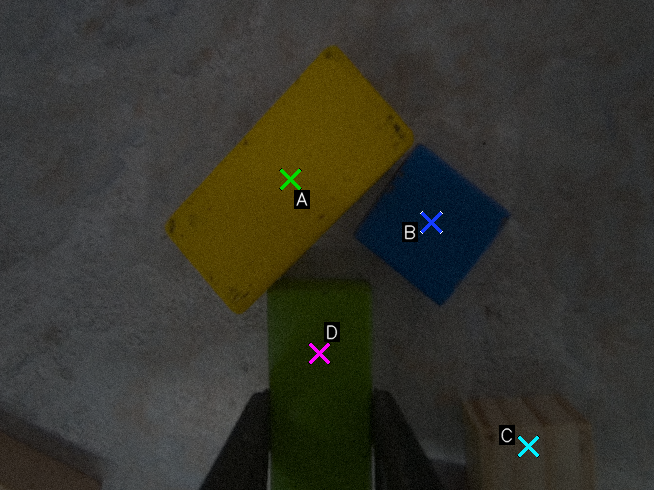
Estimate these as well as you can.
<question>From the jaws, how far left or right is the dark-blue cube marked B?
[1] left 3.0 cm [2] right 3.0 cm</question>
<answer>[2]</answer>
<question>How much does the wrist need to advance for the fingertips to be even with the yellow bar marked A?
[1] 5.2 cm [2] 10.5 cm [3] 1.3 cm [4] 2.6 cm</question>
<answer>[3]</answer>
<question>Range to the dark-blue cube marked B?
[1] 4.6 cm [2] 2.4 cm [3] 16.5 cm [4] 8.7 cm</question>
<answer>[4]</answer>
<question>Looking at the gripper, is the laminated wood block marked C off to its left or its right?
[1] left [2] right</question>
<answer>[2]</answer>
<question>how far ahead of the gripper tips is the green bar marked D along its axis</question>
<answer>0.6 cm</answer>
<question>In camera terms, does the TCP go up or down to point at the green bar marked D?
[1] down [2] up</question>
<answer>[2]</answer>
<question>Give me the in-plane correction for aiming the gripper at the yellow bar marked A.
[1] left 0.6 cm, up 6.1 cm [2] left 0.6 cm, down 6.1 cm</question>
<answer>[1]</answer>
